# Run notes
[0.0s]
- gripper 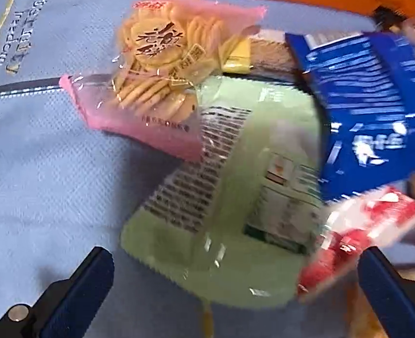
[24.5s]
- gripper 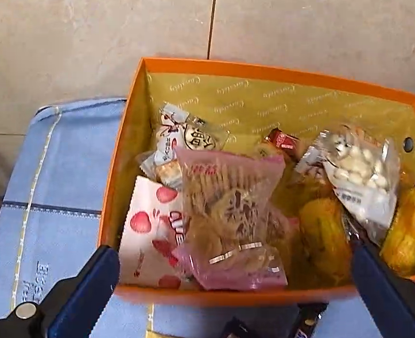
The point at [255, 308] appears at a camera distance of 26.4 cm.
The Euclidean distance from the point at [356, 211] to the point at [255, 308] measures 13.4 cm.
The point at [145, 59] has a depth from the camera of 28.1 cm.
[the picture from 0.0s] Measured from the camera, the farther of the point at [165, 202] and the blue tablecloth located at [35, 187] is the blue tablecloth located at [35, 187].
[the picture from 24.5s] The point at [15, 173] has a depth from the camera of 32.9 cm.
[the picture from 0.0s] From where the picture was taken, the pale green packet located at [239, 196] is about 12.0 cm away.
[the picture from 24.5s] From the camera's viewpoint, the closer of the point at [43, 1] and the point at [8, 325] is the point at [8, 325].
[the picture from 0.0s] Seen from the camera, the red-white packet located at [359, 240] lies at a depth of 13.4 cm.
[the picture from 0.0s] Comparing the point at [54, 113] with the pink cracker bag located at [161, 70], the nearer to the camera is the pink cracker bag located at [161, 70].
